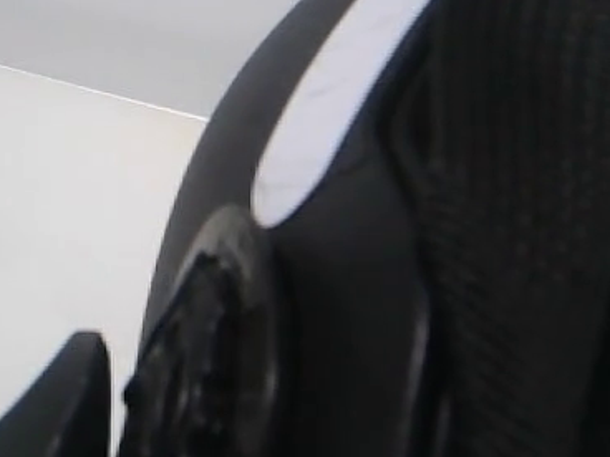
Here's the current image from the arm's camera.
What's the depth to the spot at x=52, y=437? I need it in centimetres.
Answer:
Roughly 8.6 cm.
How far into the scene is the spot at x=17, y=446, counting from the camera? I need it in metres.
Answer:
Roughly 0.083 m.
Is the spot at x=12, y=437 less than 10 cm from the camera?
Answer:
Yes.
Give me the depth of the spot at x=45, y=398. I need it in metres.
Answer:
Roughly 0.093 m.
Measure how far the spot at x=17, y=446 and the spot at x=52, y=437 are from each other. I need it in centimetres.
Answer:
Roughly 0.4 cm.
